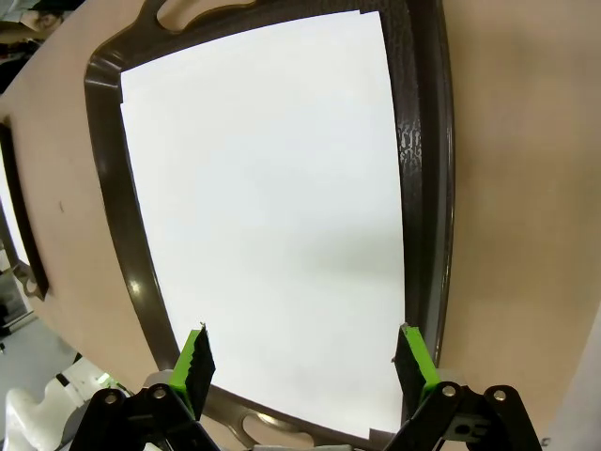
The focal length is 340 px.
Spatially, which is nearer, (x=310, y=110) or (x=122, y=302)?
(x=310, y=110)

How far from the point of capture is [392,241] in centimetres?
18.6

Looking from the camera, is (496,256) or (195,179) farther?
(195,179)

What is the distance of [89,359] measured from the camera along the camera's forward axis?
0.602 meters

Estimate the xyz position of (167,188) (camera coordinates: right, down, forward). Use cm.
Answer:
(-11.1, -3.8, 26.1)

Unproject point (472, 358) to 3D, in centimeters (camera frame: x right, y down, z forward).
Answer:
(11.0, 8.0, 19.1)

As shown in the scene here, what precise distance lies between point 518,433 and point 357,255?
0.144 metres

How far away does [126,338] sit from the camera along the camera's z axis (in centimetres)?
43.1

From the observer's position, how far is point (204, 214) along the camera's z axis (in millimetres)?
250

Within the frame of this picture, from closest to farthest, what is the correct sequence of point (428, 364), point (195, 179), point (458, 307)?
1. point (428, 364)
2. point (458, 307)
3. point (195, 179)

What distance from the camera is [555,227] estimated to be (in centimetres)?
14.3

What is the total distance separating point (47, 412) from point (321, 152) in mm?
987

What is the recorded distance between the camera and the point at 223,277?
0.266 m

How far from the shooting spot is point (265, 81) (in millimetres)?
187

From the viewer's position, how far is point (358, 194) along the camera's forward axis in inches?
7.34

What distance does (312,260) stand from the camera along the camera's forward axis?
0.217 meters

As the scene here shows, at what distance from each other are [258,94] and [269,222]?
83 millimetres

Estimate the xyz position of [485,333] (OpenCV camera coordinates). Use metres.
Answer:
(0.112, 0.060, 0.182)

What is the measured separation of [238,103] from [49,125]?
34.4cm

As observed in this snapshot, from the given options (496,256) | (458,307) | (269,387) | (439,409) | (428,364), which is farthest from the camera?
(269,387)

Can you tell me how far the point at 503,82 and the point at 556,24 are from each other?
47 millimetres

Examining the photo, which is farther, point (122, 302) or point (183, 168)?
point (122, 302)

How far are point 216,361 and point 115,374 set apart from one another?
37.4 cm
